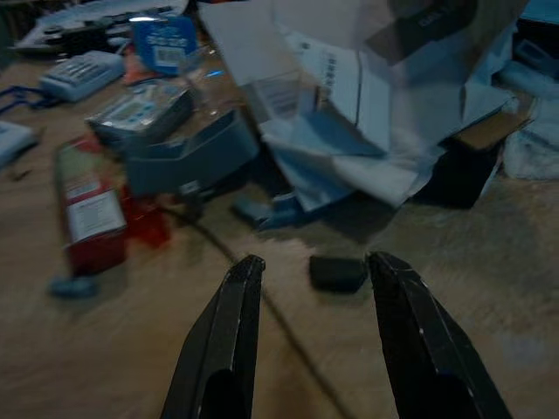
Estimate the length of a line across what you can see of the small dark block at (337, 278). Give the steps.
Real span: about 1.9 cm
Opposite edges: (336, 292), (339, 257)
Span in pixels = sqrt((339 - 336)^2 + (292 - 257)^2) = 35 px
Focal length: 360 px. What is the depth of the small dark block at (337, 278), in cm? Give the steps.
Depth = focal length * real span / span in pixels = 360 * 1.9 / 35 = 19.5 cm
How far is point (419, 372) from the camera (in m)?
0.07
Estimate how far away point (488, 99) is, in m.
0.22
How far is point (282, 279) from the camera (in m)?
0.21
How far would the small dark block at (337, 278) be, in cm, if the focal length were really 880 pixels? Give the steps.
Depth = focal length * real span / span in pixels = 880 * 1.9 / 35 = 47.8 cm
